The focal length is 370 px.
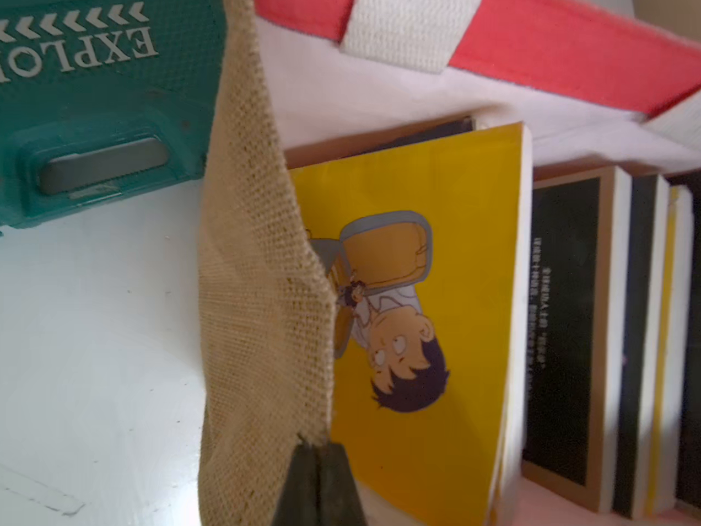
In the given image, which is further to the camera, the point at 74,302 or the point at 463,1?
the point at 74,302

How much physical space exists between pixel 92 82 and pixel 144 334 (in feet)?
0.572

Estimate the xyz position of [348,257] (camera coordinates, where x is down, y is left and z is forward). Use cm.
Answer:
(-0.3, 0.2, 17.5)

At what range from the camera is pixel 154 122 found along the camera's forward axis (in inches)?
9.44

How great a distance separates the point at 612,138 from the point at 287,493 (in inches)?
7.86

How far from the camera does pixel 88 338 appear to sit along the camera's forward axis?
26.7 centimetres

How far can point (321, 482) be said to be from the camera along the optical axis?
0.262 feet

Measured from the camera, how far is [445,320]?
151mm

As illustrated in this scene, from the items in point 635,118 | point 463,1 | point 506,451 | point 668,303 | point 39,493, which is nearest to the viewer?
point 463,1

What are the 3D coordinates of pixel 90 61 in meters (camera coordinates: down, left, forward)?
(-0.123, 0.170, 0.223)

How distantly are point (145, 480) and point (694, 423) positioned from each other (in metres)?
0.355

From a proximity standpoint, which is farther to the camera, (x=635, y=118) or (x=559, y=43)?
(x=635, y=118)

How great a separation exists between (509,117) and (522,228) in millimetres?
54

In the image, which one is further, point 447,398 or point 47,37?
point 47,37

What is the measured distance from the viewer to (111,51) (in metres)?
0.228

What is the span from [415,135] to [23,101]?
238mm

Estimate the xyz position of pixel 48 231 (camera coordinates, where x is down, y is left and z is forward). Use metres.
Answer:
(-0.022, 0.227, 0.257)

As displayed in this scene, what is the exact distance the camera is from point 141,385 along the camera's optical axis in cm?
28.1

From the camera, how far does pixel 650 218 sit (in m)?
0.193

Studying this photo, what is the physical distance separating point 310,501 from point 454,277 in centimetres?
9.7

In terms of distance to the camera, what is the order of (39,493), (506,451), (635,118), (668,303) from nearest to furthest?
1. (506,451)
2. (635,118)
3. (668,303)
4. (39,493)

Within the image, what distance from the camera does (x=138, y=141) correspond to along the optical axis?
26.4 cm

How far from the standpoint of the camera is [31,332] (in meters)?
0.252
